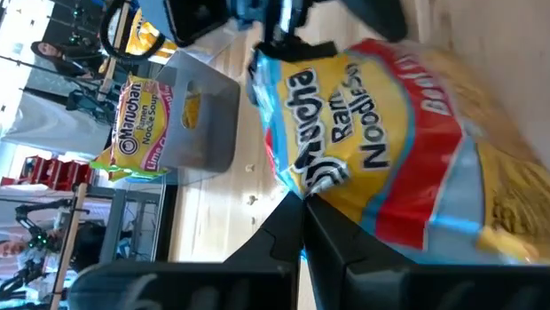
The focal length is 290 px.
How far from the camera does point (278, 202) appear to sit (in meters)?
0.257

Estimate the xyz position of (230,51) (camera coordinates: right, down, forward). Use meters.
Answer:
(-0.066, -0.153, 0.427)

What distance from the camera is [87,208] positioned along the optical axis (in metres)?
3.090

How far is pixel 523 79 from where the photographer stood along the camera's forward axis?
130 mm

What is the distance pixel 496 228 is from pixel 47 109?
4.649 metres

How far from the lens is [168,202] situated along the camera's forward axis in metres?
0.474

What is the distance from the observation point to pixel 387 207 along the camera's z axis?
0.097 m

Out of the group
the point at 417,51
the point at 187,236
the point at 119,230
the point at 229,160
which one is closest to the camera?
the point at 417,51

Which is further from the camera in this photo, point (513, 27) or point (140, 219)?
point (140, 219)

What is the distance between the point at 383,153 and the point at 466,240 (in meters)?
0.039

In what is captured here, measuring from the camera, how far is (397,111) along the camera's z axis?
0.106 metres

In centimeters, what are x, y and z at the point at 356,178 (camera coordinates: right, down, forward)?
(2.8, 0.8, 9.8)

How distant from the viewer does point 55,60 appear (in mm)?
3247

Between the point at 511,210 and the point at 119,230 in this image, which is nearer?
the point at 511,210

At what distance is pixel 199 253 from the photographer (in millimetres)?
361

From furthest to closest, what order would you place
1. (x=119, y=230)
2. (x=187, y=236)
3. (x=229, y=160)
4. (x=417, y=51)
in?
(x=119, y=230) → (x=187, y=236) → (x=229, y=160) → (x=417, y=51)

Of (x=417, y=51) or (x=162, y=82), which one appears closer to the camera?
(x=417, y=51)

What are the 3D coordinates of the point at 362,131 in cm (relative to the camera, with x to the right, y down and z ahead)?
(3.1, -0.9, 10.3)

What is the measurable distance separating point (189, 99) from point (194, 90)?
0.015 metres

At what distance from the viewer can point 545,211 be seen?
0.101m

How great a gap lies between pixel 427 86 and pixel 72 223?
3.582 metres

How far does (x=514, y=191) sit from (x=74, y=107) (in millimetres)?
4537

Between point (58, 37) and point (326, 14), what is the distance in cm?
406.9
